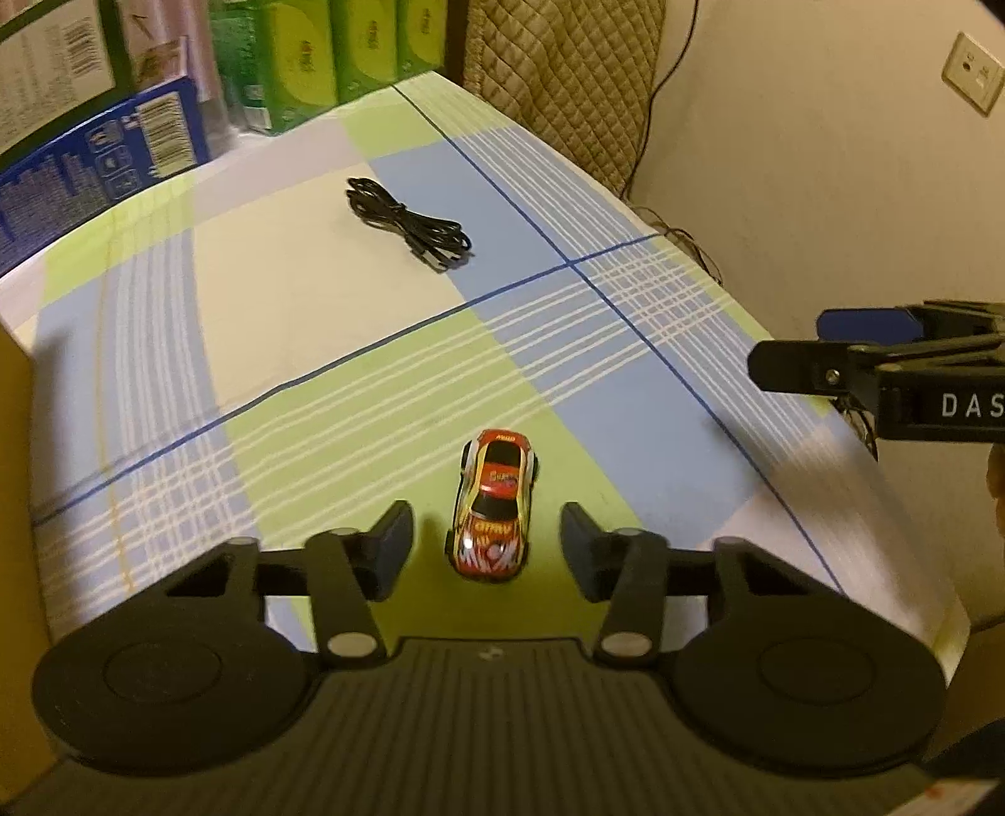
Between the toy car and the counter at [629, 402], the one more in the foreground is the toy car.
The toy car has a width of 0.030 m.
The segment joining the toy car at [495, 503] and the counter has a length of 0.097 m.
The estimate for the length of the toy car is 0.063 m.
